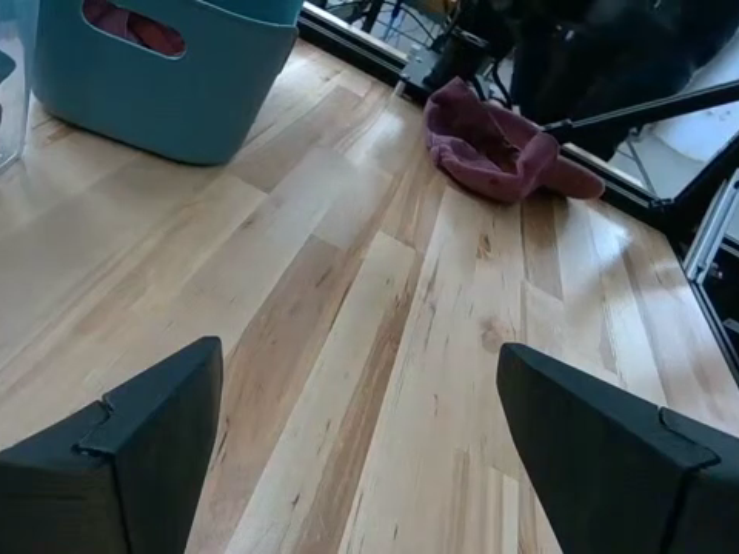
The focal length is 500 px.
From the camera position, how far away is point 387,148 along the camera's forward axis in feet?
1.78

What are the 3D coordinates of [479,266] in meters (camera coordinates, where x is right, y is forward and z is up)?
(0.095, 0.445, 0.009)

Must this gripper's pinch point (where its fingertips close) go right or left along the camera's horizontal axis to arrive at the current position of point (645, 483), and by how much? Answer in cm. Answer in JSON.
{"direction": "right", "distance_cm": 3.5}

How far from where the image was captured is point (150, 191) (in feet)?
1.08

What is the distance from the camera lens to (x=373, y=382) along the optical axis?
0.972 feet

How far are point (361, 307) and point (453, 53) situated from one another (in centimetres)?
46.4

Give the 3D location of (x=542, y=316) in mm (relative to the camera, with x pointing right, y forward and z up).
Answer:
(145, 432, -33)

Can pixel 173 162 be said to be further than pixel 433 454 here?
Yes

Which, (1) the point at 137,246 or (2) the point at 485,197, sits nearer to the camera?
(1) the point at 137,246

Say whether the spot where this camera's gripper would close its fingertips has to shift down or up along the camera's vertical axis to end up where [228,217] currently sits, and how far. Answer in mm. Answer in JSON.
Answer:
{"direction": "up", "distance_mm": 62}

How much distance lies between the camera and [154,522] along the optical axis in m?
0.07

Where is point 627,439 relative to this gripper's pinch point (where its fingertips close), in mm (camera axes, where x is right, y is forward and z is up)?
(34, -38, -2)

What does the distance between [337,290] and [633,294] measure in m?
0.36

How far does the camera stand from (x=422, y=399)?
30.3 cm

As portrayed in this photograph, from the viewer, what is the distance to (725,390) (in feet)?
1.56

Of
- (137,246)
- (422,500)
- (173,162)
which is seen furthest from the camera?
(173,162)

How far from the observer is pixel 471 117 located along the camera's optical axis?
623 mm

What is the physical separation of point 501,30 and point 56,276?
0.58 metres

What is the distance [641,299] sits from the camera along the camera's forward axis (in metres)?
0.54

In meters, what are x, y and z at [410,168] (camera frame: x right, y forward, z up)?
(0.042, 0.530, 0.114)

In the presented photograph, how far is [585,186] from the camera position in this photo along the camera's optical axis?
2.004 ft

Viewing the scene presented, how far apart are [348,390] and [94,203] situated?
0.20 metres

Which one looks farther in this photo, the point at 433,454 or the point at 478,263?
the point at 478,263

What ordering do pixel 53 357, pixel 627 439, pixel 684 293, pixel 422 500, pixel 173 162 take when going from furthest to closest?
pixel 684 293, pixel 173 162, pixel 422 500, pixel 53 357, pixel 627 439

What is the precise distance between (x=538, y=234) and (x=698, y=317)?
202 millimetres

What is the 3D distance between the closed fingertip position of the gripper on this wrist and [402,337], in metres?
0.23

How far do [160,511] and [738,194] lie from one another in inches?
31.00
